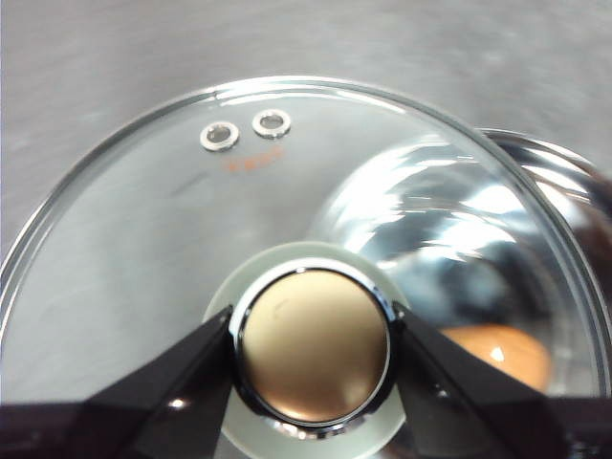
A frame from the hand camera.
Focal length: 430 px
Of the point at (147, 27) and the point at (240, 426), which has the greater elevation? The point at (240, 426).
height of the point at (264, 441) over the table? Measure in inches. ~10.3 inches.
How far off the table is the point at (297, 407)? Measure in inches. ~10.8 inches.
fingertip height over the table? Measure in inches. ~9.8 inches.
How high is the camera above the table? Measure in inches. ~15.1 inches.
